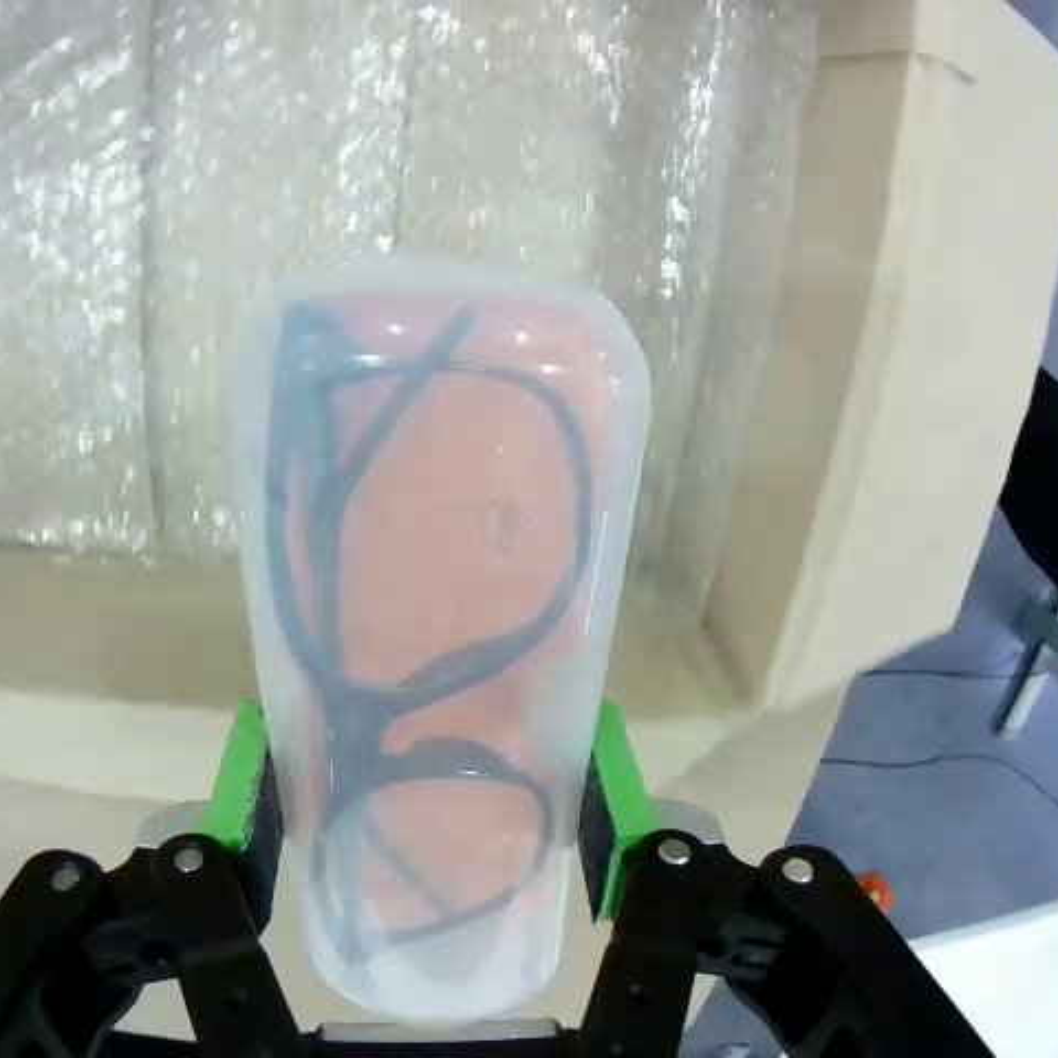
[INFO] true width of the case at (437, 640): 2.3 in.
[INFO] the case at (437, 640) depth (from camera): 4.7 in.
